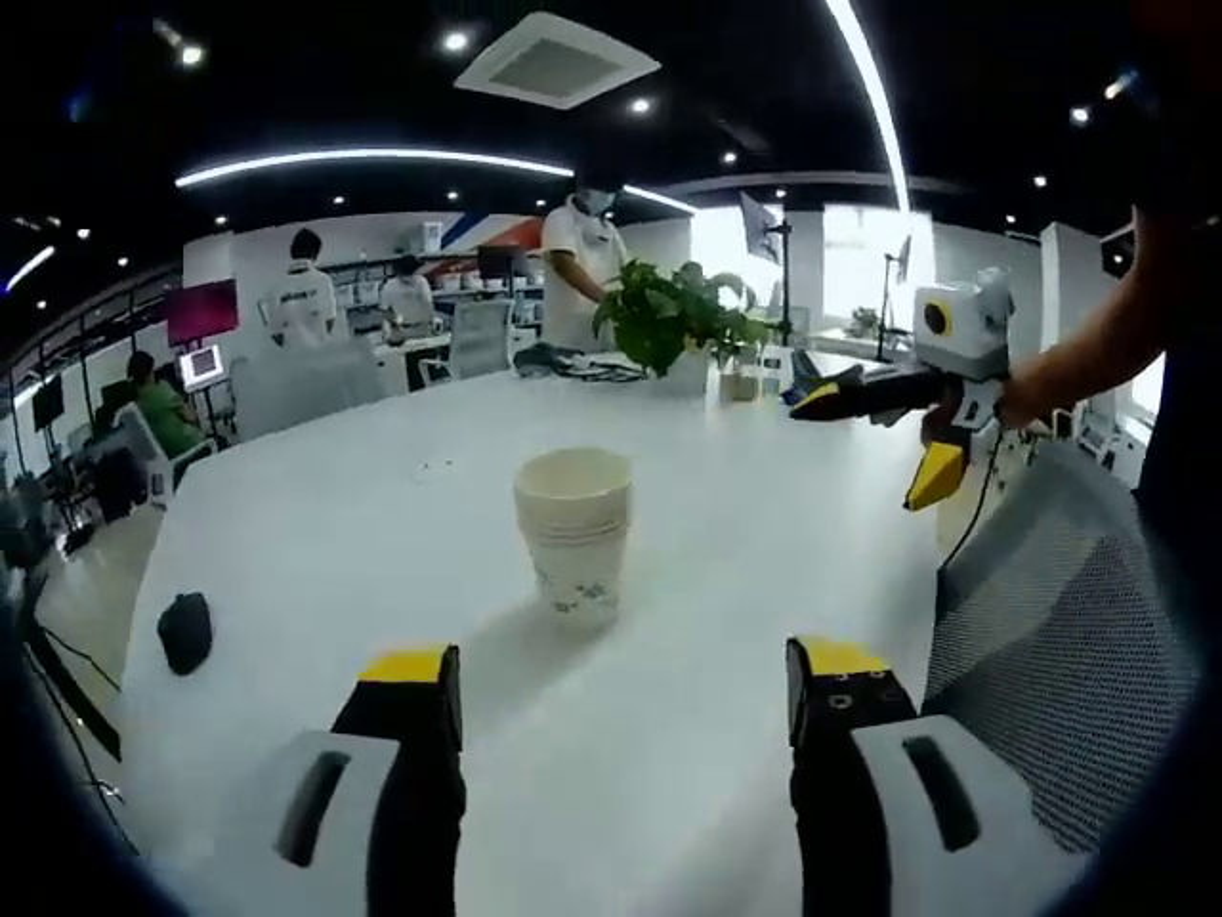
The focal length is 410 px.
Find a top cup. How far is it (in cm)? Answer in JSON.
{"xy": [579, 505], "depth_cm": 22.1}
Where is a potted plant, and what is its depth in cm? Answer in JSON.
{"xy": [673, 323], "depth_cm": 81.2}
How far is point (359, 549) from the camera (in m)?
0.351
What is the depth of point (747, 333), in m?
0.819
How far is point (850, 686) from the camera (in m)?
0.074
